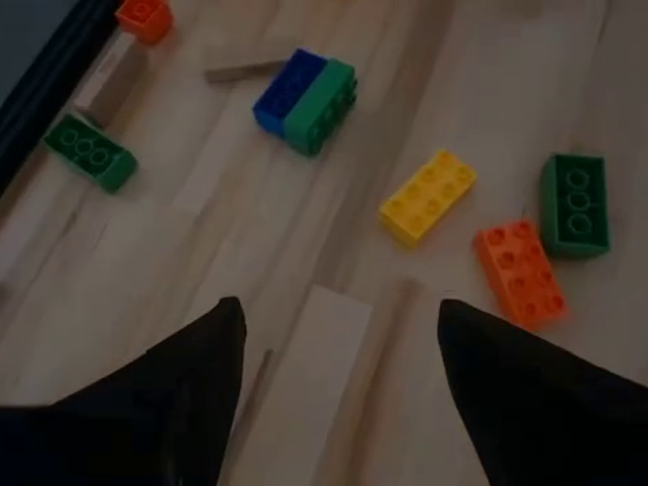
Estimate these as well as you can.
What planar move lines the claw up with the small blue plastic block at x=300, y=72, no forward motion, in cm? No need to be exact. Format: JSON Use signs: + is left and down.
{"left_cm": 2, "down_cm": -7}
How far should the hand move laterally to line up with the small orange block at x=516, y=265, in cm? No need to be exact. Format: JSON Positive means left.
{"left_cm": -11}
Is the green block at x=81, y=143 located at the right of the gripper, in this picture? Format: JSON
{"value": false}
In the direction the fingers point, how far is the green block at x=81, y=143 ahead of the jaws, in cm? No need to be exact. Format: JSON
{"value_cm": 23}
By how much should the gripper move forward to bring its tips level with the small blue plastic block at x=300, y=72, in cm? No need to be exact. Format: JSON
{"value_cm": 25}
